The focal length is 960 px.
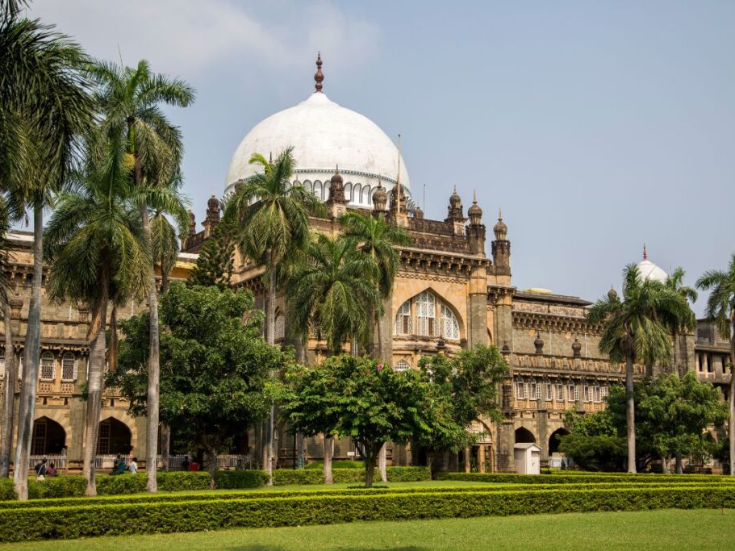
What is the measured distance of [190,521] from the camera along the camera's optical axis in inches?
886

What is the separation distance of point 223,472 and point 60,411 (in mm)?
12854

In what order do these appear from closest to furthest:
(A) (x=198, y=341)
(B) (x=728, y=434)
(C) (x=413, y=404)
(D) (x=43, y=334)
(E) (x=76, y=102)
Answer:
(E) (x=76, y=102)
(C) (x=413, y=404)
(A) (x=198, y=341)
(D) (x=43, y=334)
(B) (x=728, y=434)

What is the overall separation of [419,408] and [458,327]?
21.8 m

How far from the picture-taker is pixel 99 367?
108ft

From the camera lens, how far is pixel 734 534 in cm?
2116

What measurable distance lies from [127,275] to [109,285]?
234 centimetres

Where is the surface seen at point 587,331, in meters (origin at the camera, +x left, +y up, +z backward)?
(-16.07, -4.06, -69.63)

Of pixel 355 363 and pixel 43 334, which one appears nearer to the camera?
pixel 355 363

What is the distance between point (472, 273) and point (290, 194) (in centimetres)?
1748

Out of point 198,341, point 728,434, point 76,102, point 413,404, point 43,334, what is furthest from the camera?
point 728,434

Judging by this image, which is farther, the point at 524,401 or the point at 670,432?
the point at 524,401

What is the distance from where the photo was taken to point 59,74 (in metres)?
17.2

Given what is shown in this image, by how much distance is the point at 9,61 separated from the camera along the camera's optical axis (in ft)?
54.4

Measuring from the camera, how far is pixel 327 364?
32.9 metres

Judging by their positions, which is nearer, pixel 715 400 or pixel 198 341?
pixel 198 341

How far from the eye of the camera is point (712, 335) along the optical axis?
250 feet

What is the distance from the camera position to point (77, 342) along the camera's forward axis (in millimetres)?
45880

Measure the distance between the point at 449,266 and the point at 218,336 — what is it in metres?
19.3

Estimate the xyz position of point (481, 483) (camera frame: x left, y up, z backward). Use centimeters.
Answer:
(-484, -885, -4064)

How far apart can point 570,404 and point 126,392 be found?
3324 cm

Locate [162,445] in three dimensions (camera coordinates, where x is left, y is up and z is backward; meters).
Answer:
(9.06, -7.53, -42.42)

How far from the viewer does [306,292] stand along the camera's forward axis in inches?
1571
